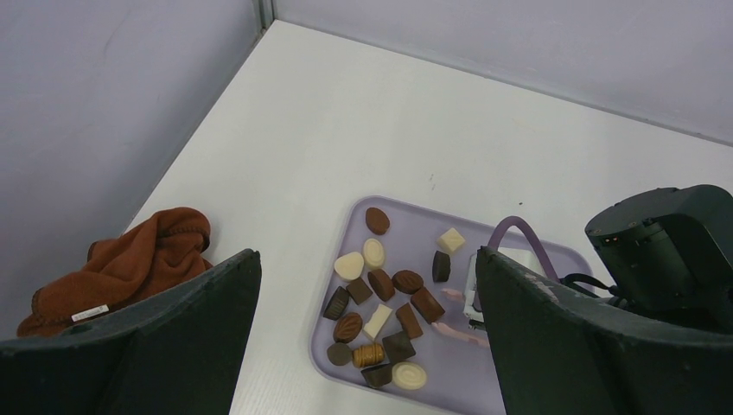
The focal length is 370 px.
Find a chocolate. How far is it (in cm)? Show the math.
Position in the image: (423, 302)
Edges: (415, 292), (438, 319)
Span in pixels = sqrt((438 - 415)^2 + (319 - 292)^2) = 35 px
Real span ≈ 3.6 cm
Depth = focal length * real span / span in pixels = 370 * 3.6 / 35 = 38.1 cm
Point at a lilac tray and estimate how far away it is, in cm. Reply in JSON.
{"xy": [462, 391], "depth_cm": 37.7}
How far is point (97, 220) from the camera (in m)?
0.420
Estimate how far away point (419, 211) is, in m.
0.474
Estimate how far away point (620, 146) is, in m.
0.587
